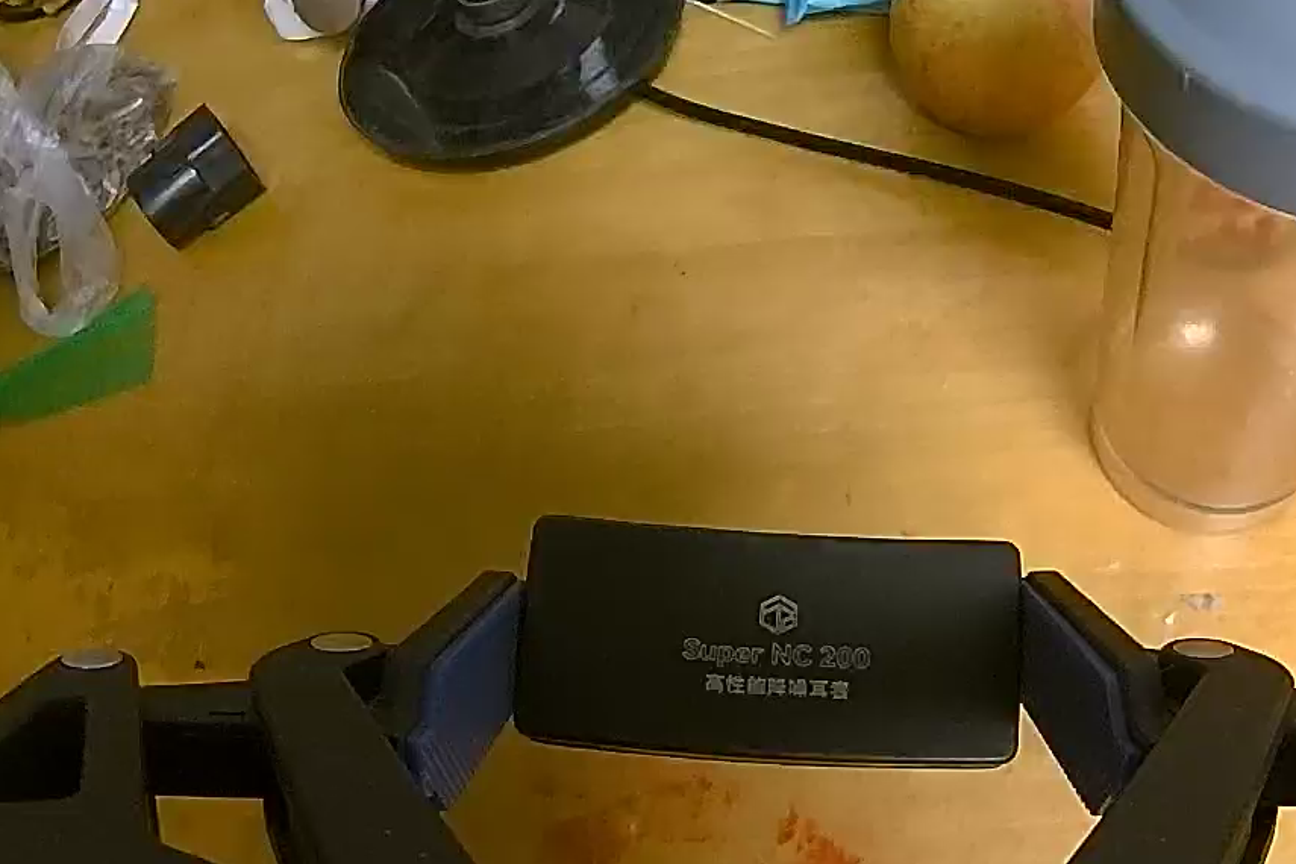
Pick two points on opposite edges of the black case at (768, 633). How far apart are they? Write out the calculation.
True size: about 2.6 cm
Opposite edges: (761, 764), (775, 534)
Apparent size = sqrt((775 - 761)^2 + (764 - 534)^2) = 230 px
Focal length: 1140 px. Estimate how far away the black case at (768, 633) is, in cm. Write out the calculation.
Depth = focal length * true size / apparent size = 1140 * 2.6 / 230 = 12.9 cm
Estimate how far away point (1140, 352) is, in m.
0.26
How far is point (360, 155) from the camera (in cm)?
44.6
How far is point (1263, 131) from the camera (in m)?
0.17
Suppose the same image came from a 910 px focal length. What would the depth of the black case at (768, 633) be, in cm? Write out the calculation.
Depth = focal length * true size / apparent size = 910 * 2.6 / 230 = 10.3 cm
